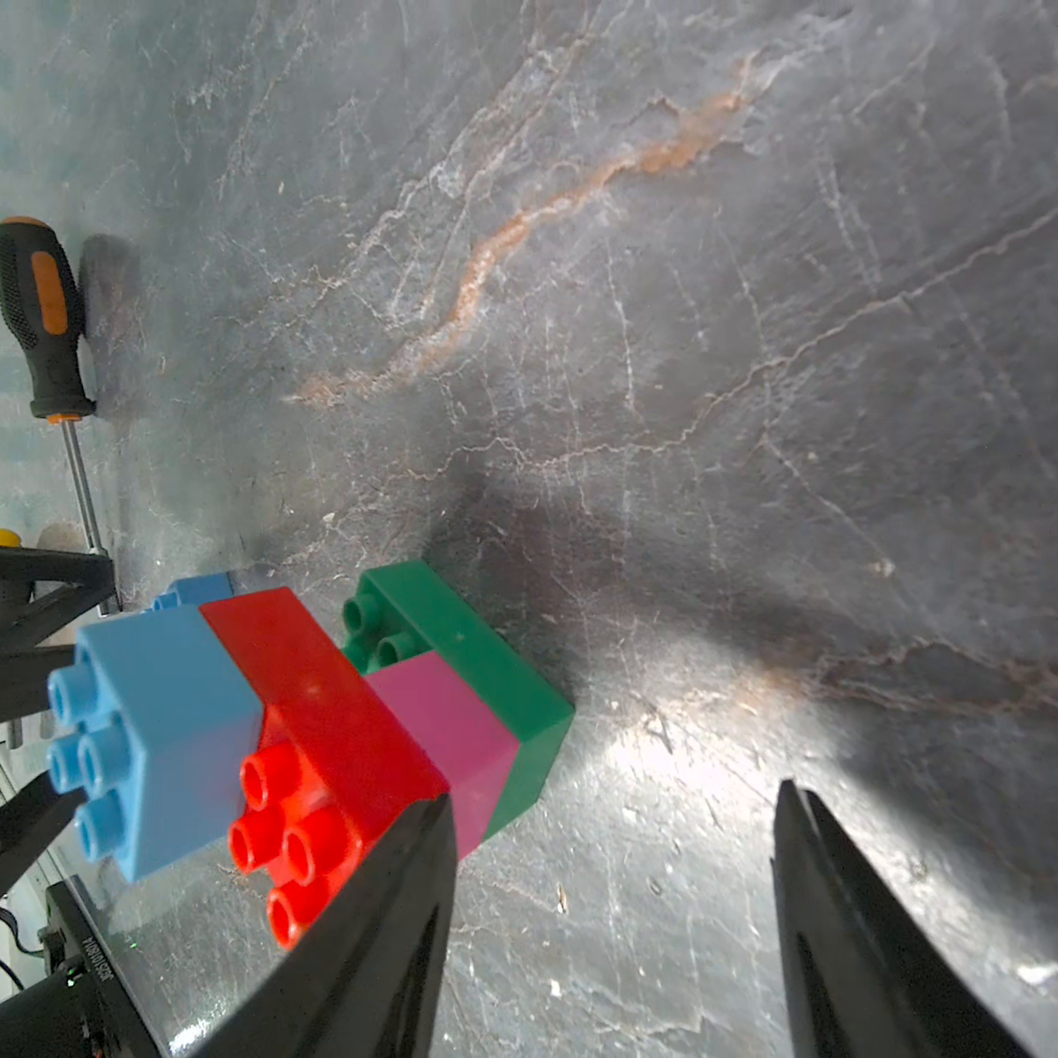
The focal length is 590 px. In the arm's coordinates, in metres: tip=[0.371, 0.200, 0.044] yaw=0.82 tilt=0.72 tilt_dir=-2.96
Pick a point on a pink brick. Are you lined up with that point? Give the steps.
Pink brick: pixel (448, 722)
Spot straight below the gripper: (720, 773)
Gap right in the picture ≈ -0.049 m
Gap up in the picture ≈ 0.008 m
Picture right, in the arm's axes = (cos(yaw), sin(yaw)) = (cos(0.82), sin(0.82)) = (0.682, 0.731)
Picture up, in the arm's axes = (-sin(yaw), cos(yaw)) = (-0.731, 0.682)
Move = gap right * picture right + gap up * picture up = -0.049 * (0.682, 0.731) + 0.008 * (-0.731, 0.682) = (-0.039, -0.030) m
Goal = tip + move = (0.371, 0.200) + (-0.039, -0.030) = (0.332, 0.170) m
Distance to move = sqrt((-0.039)^2 + (-0.030)^2) = 0.049 m
Lined up (within 0.02 m)? 0.049 >= 0.02, so no
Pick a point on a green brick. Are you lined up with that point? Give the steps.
Green brick: pixel (466, 643)
Spot straight below the gripper: (720, 773)
Gap right in the picture ≈ -0.063 m
Gap up in the picture ≈ 0.018 m
Picture right, in the arm's axes = (cos(yaw), sin(yaw)) = (cos(0.82), sin(0.82)) = (0.682, 0.731)
Picture up, in the arm's axes = (-sin(yaw), cos(yaw)) = (-0.731, 0.682)
Move = gap right * picture right + gap up * picture up = -0.063 * (0.682, 0.731) + 0.018 * (-0.731, 0.682) = (-0.056, -0.034) m
Goal = tip + move = (0.371, 0.200) + (-0.056, -0.034) = (0.315, 0.166) m
Distance to move = sqrt((-0.056)^2 + (-0.034)^2) = 0.066 m
Lined up (within 0.02 m)? 0.066 >= 0.02, so no
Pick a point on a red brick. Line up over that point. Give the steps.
Red brick: pixel (310, 697)
Spot straight below the gripper: (720, 773)
Gap right in the picture ≈ -0.064 m
Gap up in the picture ≈ 0.016 m
Picture right, in the arm's axes = (cos(yaw), sin(yaw)) = (cos(0.82), sin(0.82)) = (0.682, 0.731)
Picture up, in the arm's axes = (-sin(yaw), cos(yaw)) = (-0.731, 0.682)
Move = gap right * picture right + gap up * picture up = -0.064 * (0.682, 0.731) + 0.016 * (-0.731, 0.682) = (-0.055, -0.036) m
Goal = tip + move = (0.371, 0.200) + (-0.055, -0.036) = (0.316, 0.164) m
Distance to move = sqrt((-0.055)^2 + (-0.036)^2) = 0.066 m
Lined up before moving (within 0.02 m)? 0.066 >= 0.02, so no
